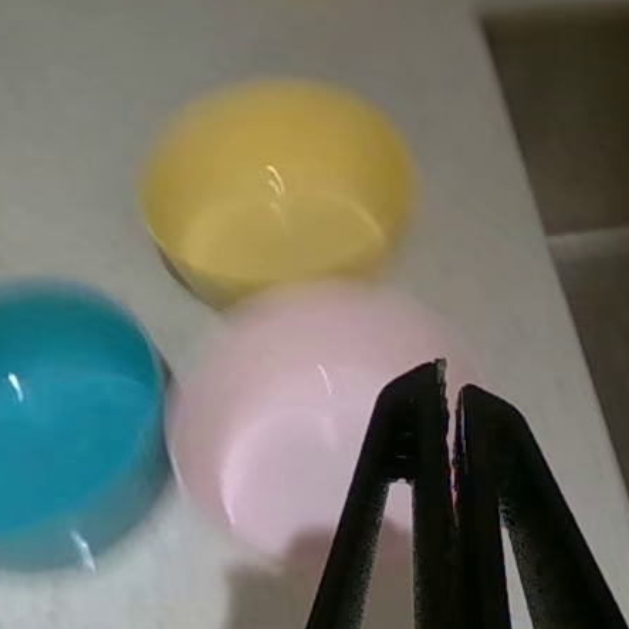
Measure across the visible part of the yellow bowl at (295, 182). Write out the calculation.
Real span ≈ 12.0 cm
Edges: (142, 211), (410, 161)
Span in pixels = √((410 − 142)² + (211 − 161)²) = 273 px
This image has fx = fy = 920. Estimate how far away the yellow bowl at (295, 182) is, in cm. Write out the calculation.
Distance = focal length × real span ÷ span in pixels = 920 × 12.0 ÷ 273 = 40.4 cm
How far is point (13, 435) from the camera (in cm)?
37.5
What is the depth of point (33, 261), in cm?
42.6
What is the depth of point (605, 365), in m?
0.652
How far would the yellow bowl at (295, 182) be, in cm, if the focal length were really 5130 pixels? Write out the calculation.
Distance = focal length × real span ÷ span in pixels = 5130 × 12.0 ÷ 273 = 225.5 cm
